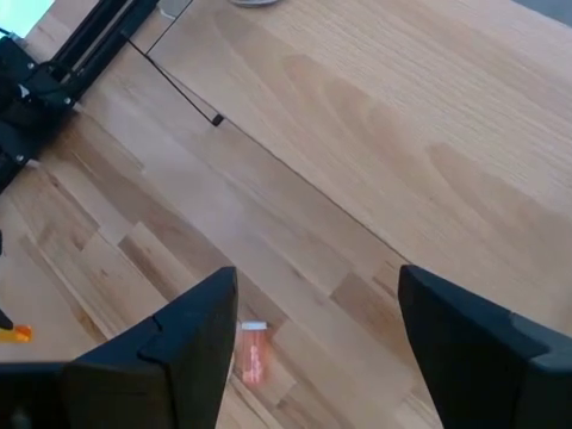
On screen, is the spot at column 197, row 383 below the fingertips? Yes.
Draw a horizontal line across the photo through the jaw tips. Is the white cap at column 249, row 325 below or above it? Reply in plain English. The white cap at column 249, row 325 appears below the jaw tips in the photo.
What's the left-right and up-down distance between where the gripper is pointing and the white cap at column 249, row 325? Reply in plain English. 0.052 m left and 0.197 m down to line up with the white cap at column 249, row 325.
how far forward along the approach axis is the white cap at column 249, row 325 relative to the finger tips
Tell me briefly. 0.246 m from the fingertips.
